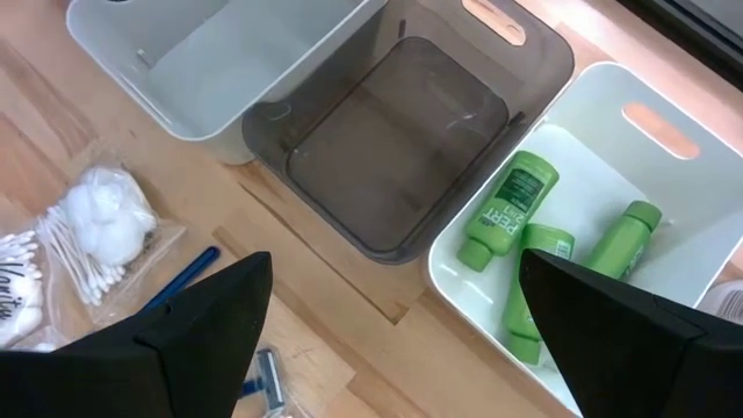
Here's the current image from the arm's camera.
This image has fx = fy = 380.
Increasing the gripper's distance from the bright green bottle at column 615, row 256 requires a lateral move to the left.
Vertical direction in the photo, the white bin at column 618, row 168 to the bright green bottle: down.
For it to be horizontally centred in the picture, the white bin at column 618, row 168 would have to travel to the left.
